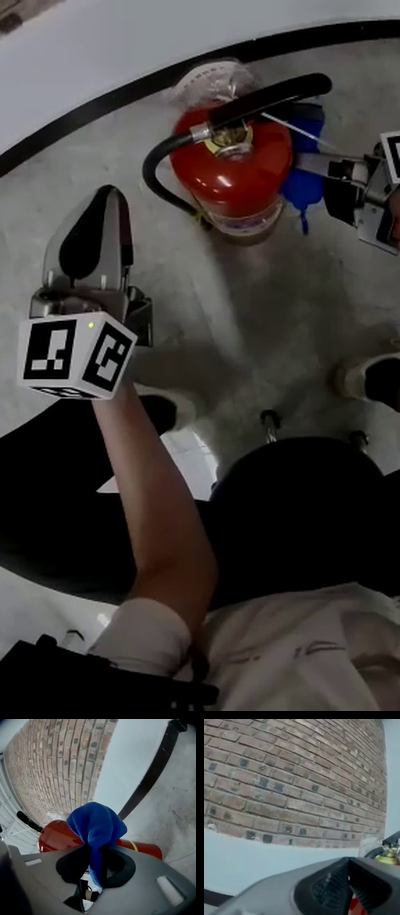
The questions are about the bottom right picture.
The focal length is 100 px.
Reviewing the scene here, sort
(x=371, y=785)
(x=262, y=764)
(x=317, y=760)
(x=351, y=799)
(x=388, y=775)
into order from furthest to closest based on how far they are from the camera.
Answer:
1. (x=388, y=775)
2. (x=371, y=785)
3. (x=351, y=799)
4. (x=317, y=760)
5. (x=262, y=764)

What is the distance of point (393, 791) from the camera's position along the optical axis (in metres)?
0.625

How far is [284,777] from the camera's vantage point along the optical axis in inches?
18.46

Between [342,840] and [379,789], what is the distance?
608 mm

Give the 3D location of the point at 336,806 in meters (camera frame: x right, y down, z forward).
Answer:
(0.196, -0.062, 0.540)

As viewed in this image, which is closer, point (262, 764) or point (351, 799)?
point (262, 764)

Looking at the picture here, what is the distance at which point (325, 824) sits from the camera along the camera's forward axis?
522 millimetres

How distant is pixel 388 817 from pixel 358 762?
598 mm

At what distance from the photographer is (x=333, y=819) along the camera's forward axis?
535 millimetres

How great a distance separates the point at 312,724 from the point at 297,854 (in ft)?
2.514

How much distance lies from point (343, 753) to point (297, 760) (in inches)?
13.48

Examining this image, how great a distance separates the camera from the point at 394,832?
57.8cm

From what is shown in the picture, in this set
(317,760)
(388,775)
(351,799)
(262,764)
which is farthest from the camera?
(388,775)

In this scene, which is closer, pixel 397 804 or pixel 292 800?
pixel 292 800

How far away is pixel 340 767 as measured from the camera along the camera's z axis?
0.546 metres

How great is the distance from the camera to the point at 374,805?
0.628 metres

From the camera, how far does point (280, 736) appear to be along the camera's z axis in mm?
453

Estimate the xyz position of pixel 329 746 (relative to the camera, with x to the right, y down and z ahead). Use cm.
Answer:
(13.9, -45.4, 52.3)

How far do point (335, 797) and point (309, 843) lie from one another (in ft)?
0.984

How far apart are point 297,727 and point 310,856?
0.729 metres

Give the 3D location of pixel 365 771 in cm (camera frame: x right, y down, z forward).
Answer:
(47.5, -37.0, 60.3)

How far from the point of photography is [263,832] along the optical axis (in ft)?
1.475

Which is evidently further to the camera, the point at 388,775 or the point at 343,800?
the point at 388,775
